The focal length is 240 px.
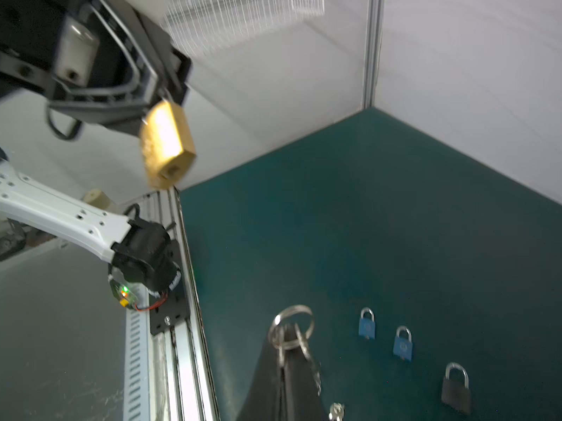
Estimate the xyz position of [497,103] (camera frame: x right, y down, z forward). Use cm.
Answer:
(47.3, -22.0, 50.5)

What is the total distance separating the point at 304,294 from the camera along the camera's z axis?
44.1 cm

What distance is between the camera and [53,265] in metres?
0.59

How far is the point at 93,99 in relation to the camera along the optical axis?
0.383 feet

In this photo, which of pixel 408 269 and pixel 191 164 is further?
pixel 408 269

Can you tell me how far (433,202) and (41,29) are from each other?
61.7cm

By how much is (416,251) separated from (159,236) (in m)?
0.48

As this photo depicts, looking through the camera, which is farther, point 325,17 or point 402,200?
point 325,17

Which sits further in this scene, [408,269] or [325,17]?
[325,17]

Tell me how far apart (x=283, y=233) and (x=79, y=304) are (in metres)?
0.45

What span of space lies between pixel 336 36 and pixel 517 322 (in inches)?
28.93

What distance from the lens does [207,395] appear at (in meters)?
0.37

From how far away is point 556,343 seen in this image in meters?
0.33

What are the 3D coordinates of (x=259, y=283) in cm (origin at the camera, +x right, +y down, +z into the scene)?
(-4.1, 13.4, 46.9)

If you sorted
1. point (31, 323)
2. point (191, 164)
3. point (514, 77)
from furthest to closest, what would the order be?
1. point (31, 323)
2. point (514, 77)
3. point (191, 164)

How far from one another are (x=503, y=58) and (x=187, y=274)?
0.77 metres

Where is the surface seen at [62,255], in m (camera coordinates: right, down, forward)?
(-0.554, 0.107, 0.611)

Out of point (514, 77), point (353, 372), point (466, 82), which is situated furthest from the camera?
point (466, 82)

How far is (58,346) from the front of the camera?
45.6 centimetres

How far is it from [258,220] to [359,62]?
1.928 feet

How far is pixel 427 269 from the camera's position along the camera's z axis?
43.1 centimetres

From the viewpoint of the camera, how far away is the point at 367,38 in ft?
2.35

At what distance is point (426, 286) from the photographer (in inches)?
16.25
